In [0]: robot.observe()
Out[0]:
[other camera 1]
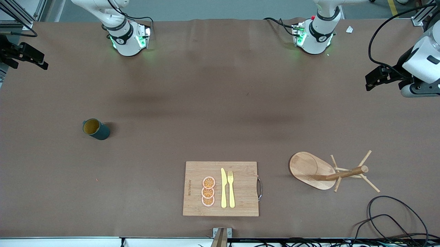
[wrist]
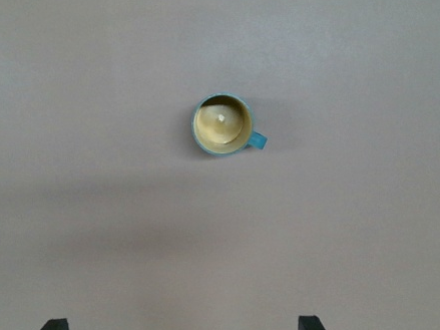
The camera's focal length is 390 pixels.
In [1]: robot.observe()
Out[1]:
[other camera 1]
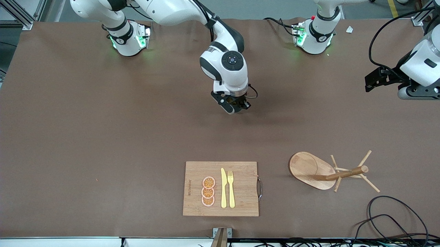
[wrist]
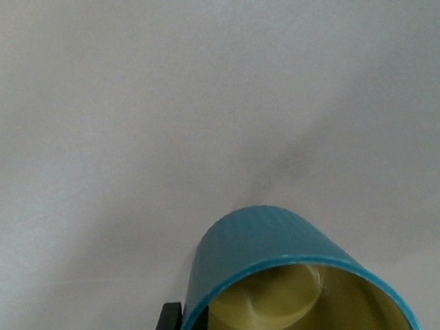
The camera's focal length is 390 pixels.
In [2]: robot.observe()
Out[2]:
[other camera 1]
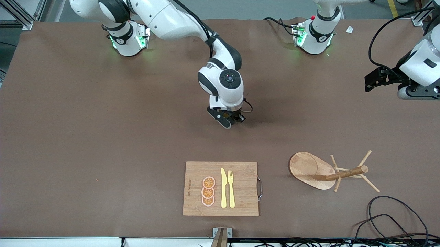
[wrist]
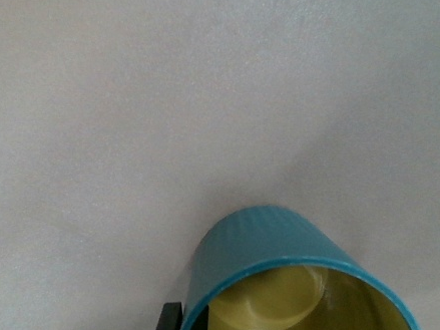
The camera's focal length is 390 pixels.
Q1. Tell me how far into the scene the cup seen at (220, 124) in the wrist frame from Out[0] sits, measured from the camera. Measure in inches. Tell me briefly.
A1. Roughly 23.9 inches from the viewpoint.

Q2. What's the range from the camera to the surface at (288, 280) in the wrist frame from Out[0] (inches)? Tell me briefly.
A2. The surface at (288, 280) in the wrist frame from Out[0] sits about 25.7 inches away.

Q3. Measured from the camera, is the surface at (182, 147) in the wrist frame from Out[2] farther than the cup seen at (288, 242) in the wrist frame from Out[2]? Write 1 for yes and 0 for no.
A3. 1

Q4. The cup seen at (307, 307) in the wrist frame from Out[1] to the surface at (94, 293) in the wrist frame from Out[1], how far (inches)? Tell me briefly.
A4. I get 5.7 inches.

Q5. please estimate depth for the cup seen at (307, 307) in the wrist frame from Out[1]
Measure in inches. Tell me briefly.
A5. Close to 8.3 inches.

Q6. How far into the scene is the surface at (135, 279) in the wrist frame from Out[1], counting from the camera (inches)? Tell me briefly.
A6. Estimated at 10.2 inches.

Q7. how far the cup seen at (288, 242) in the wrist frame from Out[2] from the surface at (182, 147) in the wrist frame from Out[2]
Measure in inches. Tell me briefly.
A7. About 3.6 inches, straight-line.

